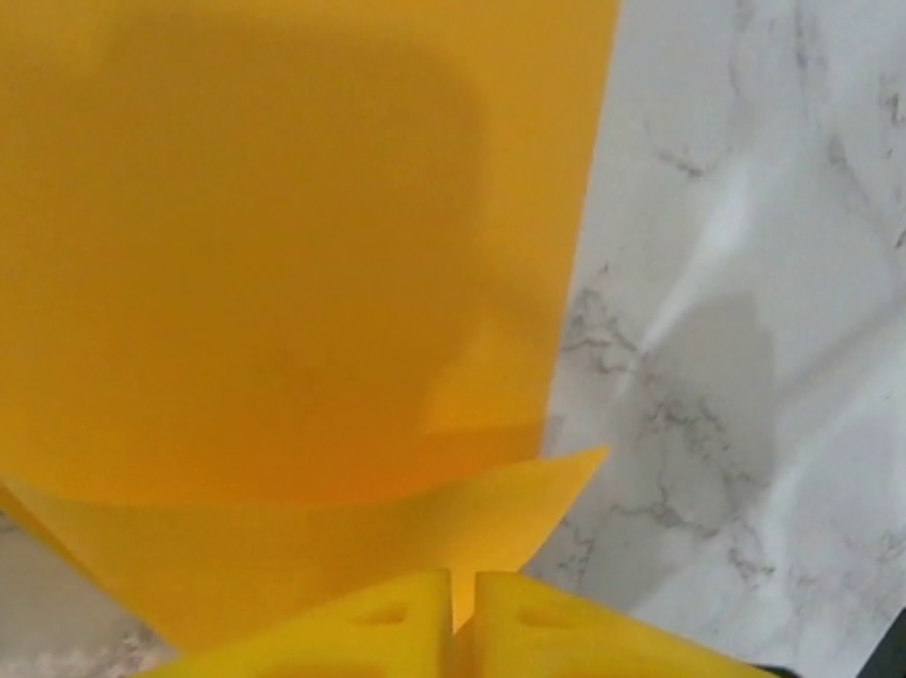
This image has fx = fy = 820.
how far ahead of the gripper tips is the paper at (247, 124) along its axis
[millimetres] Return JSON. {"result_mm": 31}
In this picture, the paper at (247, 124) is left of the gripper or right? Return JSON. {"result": "left"}
